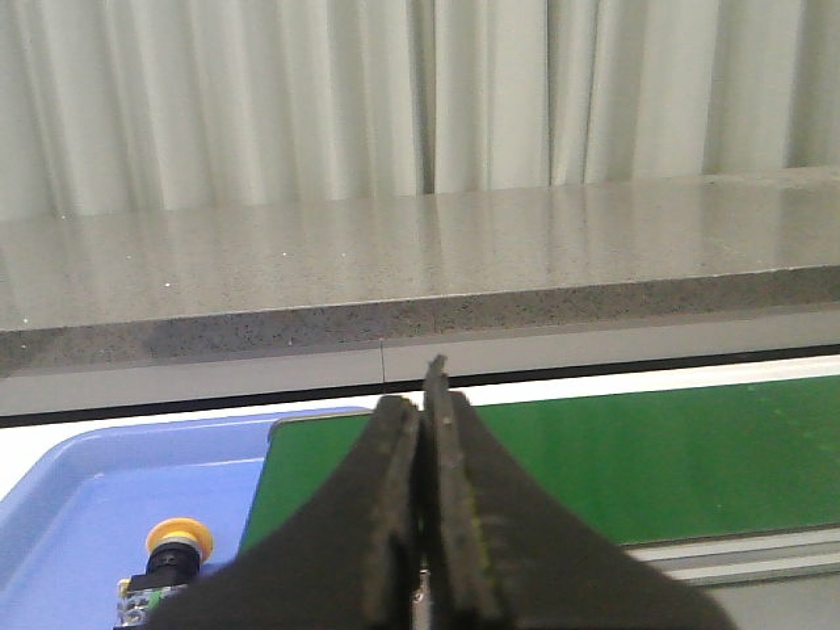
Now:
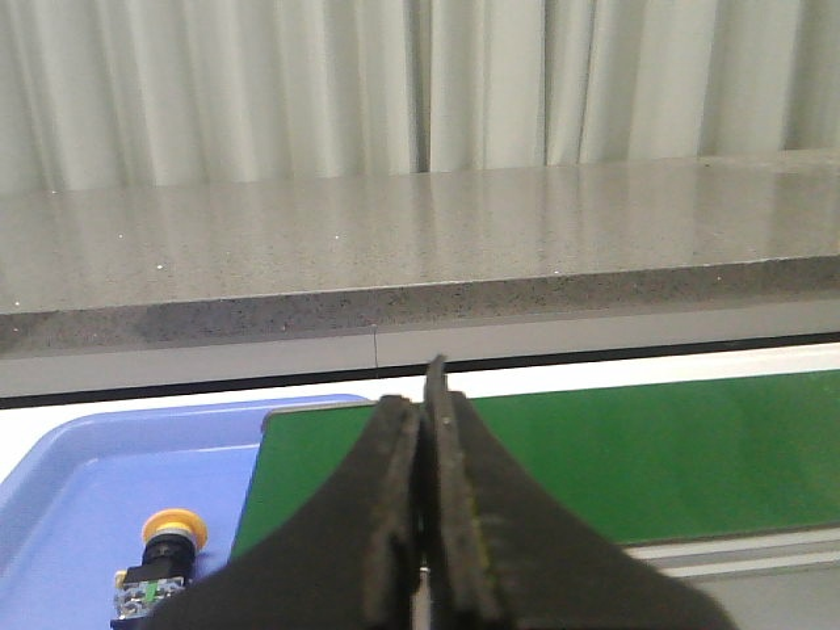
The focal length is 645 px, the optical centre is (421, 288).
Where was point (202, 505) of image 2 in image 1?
[208, 518]
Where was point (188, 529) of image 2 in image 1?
[193, 538]
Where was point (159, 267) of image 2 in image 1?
[167, 284]
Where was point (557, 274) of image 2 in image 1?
[564, 286]
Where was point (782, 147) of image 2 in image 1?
[787, 165]
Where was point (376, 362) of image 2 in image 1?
[383, 377]
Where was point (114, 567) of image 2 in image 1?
[118, 576]
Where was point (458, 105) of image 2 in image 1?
[463, 127]
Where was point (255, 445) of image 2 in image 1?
[262, 458]
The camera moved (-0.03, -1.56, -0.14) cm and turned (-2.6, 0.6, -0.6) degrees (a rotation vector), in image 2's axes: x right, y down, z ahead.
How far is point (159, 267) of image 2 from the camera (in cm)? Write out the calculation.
Match in image 1: (167, 284)
Lens distortion: small
With the camera's turn undone = (167, 284) rotated by (2.6, -0.6, 0.6) degrees = (159, 252)
Parallax in y = 252 - 267 = -15 px
Pixels from centre = 252 - 288 = -36 px
Depth = (focal length * move down - pixels from centre * move ahead) / parallax = (645 * (-1.56) - (-36) * (-0.14)) / (-15) = (-1006.2 - 5.04) / (-15) = -1011.24 / (-15) = 67.4 cm
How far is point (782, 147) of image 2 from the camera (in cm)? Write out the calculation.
Match in image 1: (787, 165)
Lens distortion: small
With the camera's turn undone = (787, 165) rotated by (2.6, -0.6, 0.6) degrees = (783, 139)
Parallax in y = 139 - 147 = -8 px, too small to triangulate
Depth ≈ 120.8 cm
